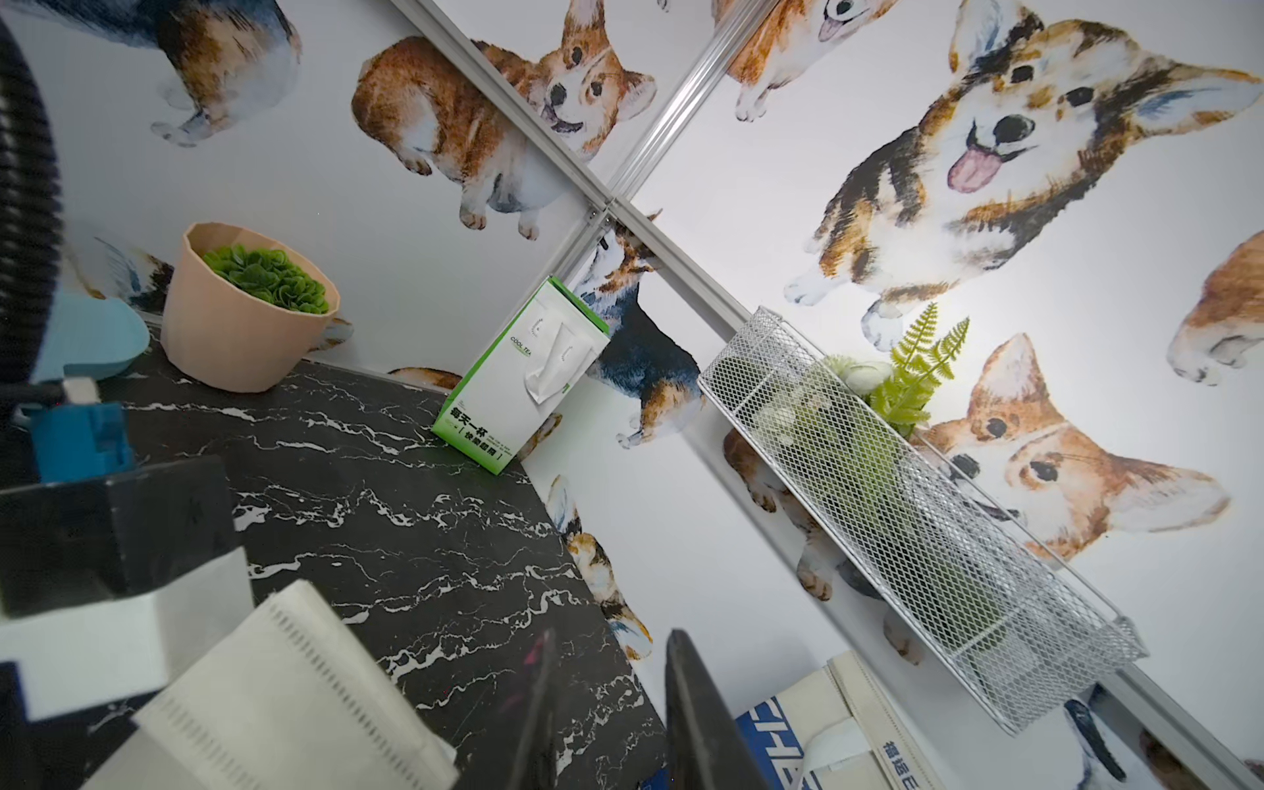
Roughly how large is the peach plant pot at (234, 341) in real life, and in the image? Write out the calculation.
Real span: about 16.7 cm
Opposite edges: (216, 386), (273, 240)
Apparent span = sqrt((273 - 216)^2 + (386 - 240)^2) = 157 px
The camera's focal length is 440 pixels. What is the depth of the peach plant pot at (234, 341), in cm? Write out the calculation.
Depth = focal length * real span / apparent span = 440 * 16.7 / 157 = 46.8 cm
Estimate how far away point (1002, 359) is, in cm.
47.7
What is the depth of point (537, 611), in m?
0.550
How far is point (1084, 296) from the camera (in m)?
0.450
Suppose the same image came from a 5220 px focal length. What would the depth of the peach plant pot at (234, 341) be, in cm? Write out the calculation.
Depth = focal length * real span / apparent span = 5220 * 16.7 / 157 = 555.2 cm
